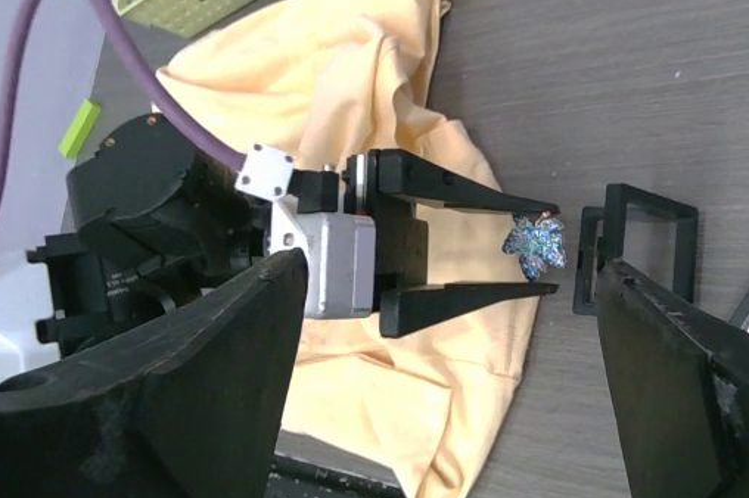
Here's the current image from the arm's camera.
(1) Give the distance from the end effector fingertips to the garment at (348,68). Answer in a sentence.
Solution: The separation between the fingertips and the garment measures 317 millimeters.
